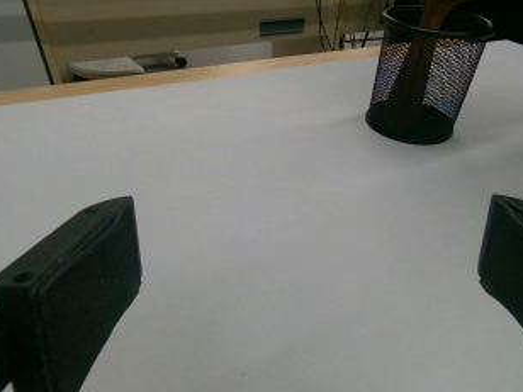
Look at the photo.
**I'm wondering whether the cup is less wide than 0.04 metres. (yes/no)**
no

